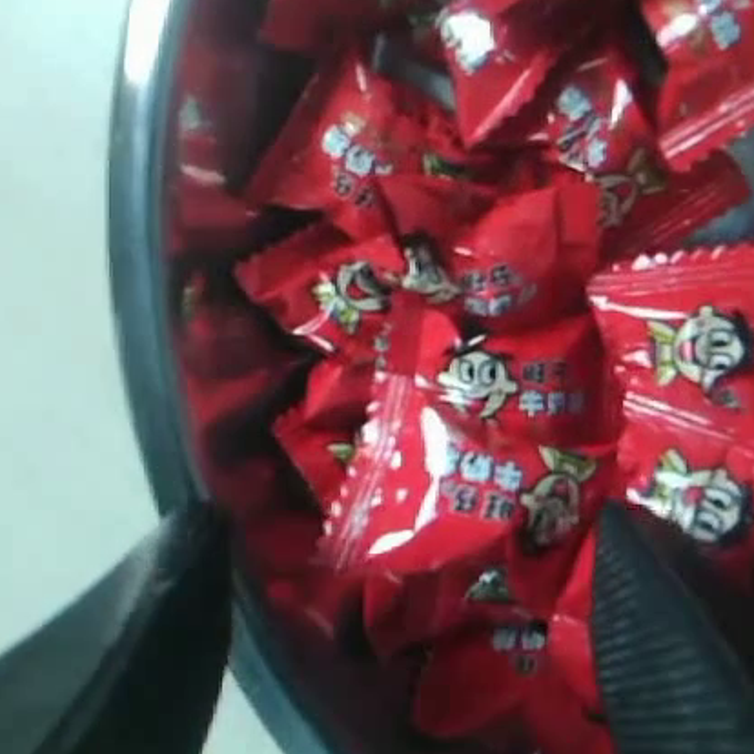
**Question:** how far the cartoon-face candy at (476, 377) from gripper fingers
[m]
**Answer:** 0.031 m, roughly.

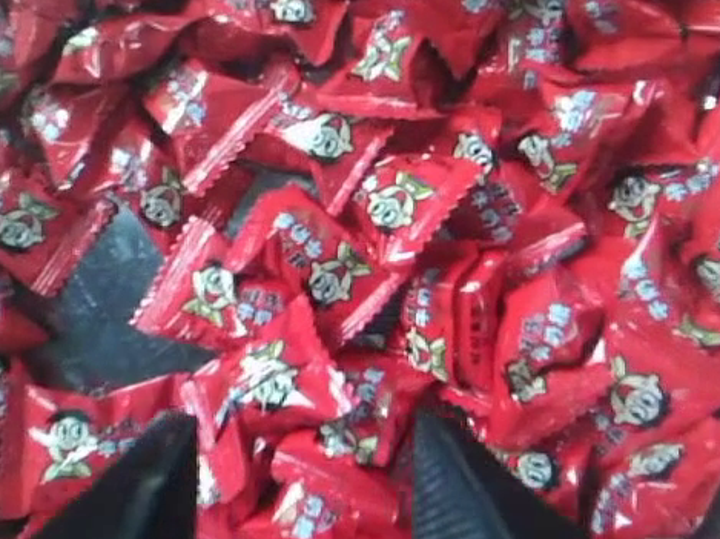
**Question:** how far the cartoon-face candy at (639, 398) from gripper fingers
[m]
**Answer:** 0.083 m, roughly.

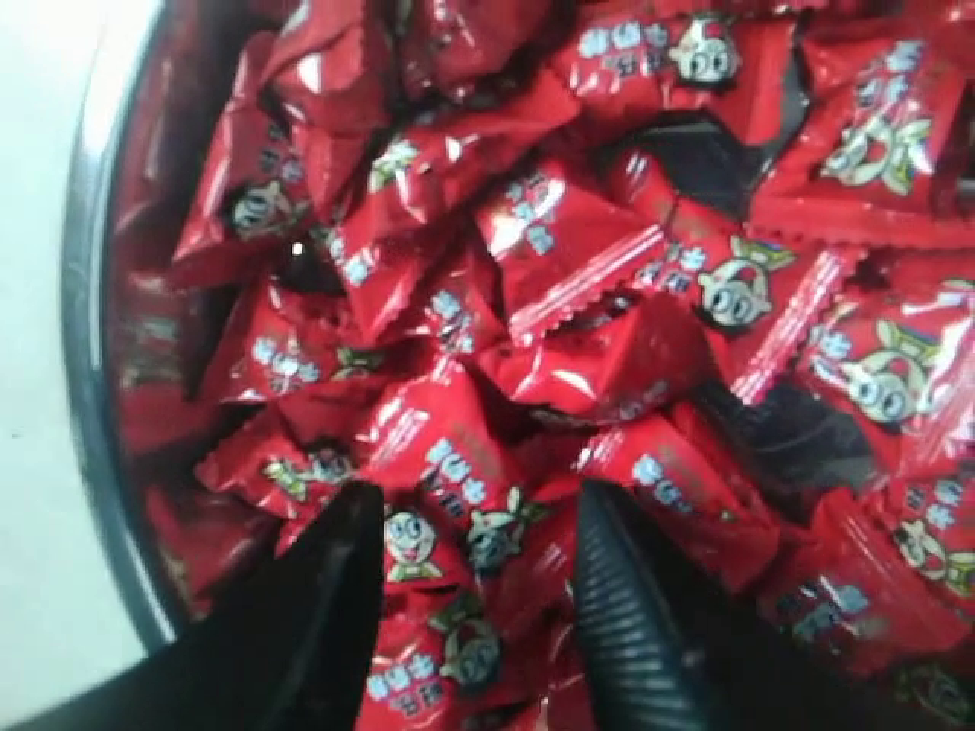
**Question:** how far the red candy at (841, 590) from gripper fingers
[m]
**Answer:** 0.060 m, roughly.

